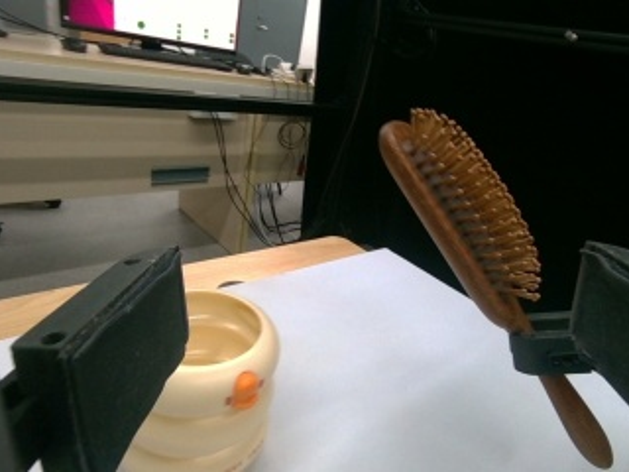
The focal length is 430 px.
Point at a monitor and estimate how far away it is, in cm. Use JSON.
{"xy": [187, 24], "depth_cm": 159.2}
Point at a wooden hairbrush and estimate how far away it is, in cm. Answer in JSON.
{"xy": [455, 189], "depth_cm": 21.8}
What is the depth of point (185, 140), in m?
1.46
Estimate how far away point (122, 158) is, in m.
1.36
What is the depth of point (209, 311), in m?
0.30
